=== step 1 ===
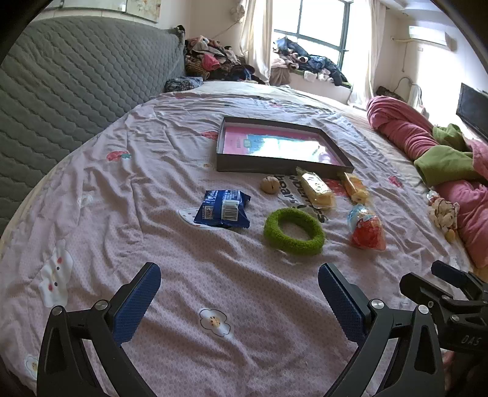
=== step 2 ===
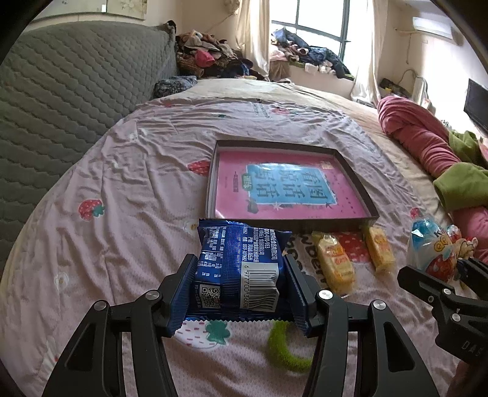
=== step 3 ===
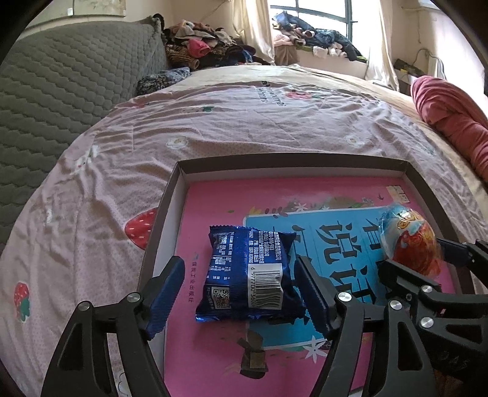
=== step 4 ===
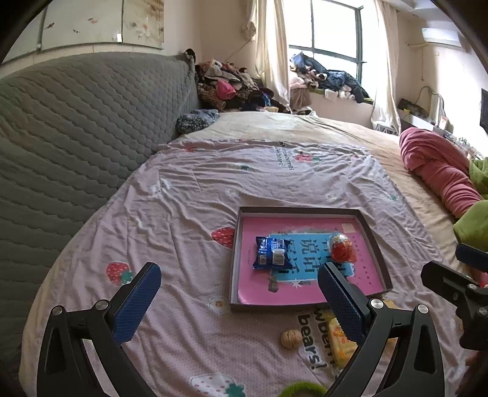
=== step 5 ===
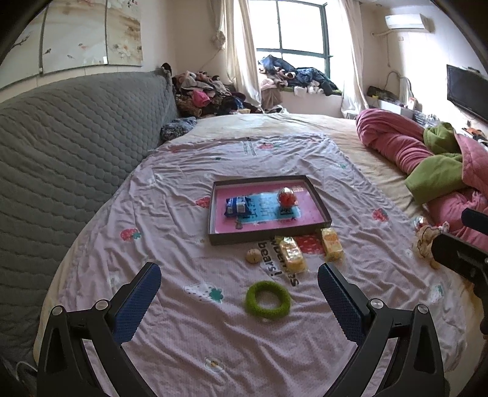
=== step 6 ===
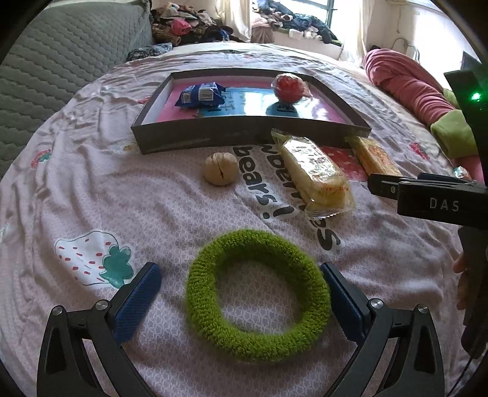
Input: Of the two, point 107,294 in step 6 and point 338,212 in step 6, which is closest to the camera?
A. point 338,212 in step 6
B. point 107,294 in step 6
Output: B.
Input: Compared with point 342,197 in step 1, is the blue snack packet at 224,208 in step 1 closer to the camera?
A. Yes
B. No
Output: A.
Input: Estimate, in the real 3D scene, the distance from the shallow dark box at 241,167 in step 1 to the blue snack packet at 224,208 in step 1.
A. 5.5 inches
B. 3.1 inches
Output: A.
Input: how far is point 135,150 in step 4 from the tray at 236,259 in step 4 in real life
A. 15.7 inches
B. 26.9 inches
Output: B.
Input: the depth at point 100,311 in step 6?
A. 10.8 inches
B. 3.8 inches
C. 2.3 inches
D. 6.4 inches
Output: C.
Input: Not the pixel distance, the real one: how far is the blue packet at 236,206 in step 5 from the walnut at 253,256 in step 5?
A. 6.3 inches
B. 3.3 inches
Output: A.
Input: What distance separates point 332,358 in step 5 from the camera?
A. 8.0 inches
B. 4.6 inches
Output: A.
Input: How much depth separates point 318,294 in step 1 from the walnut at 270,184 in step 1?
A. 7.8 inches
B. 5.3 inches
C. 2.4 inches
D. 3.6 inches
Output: B.
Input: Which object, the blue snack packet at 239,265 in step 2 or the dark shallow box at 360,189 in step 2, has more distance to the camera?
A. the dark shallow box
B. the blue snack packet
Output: A.
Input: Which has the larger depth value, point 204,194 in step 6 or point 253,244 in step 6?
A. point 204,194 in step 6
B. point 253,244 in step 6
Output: A.
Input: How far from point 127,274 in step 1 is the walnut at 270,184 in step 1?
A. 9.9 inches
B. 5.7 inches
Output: A.
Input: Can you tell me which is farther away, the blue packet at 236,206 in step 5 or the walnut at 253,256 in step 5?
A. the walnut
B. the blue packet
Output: B.
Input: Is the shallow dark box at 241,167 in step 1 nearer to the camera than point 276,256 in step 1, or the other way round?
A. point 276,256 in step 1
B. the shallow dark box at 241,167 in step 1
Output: A.
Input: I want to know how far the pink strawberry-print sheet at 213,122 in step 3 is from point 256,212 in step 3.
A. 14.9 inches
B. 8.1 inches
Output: B.
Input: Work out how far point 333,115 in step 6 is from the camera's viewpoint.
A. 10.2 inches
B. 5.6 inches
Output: A.
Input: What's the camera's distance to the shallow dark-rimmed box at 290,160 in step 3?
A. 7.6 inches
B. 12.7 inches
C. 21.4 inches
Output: A.
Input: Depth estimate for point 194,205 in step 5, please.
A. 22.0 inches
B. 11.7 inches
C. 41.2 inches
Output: A.
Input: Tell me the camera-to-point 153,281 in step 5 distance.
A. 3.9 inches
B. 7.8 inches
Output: A.
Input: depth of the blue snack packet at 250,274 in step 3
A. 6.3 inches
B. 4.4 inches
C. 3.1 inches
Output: B.
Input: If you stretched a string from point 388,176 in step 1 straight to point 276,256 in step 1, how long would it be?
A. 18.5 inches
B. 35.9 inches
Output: A.
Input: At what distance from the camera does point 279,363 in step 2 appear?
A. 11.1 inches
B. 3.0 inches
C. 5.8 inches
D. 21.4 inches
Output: C.
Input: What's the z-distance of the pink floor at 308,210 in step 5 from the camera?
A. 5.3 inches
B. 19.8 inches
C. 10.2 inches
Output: B.
